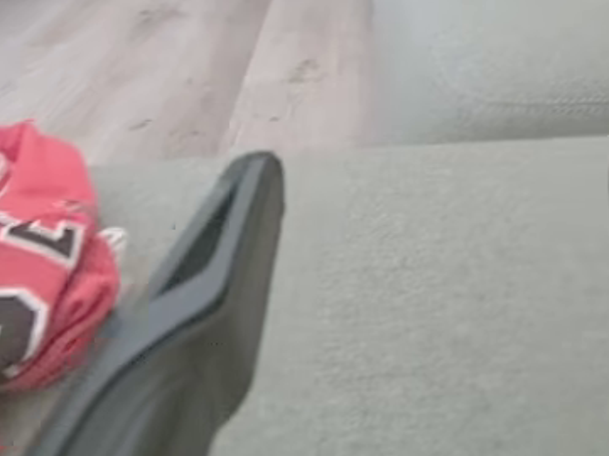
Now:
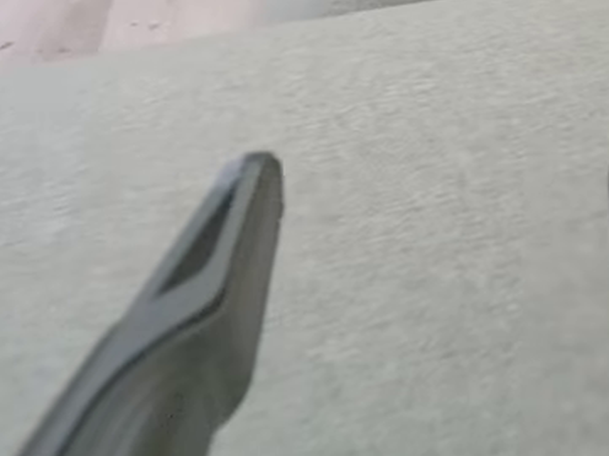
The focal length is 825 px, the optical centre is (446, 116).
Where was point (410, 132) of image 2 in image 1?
[537, 243]
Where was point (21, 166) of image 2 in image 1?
hidden
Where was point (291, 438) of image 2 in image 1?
[461, 431]
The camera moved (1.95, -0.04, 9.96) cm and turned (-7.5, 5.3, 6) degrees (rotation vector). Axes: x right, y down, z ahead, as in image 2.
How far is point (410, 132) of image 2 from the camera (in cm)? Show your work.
Match in image 1: (537, 243)
Lens distortion: small
Without the rotation = (537, 243) rotated by (7.5, -5.3, -6) degrees = (467, 128)
Parallax in x = 467 - 410 = 57 px
Pixels from centre = 467 - 446 = 21 px
Depth = (focal length * move right - pixels from centre * move ahead) / parallax = (825 * 1.95 - 21 * 9.96) / 57 = (1608.75 - 209.16) / 57 = 1399.59 / 57 = 24.6 cm
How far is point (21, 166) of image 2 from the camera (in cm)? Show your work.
Match in image 1: hidden, so can't triangulate
Estimated depth ~ 25.4 cm
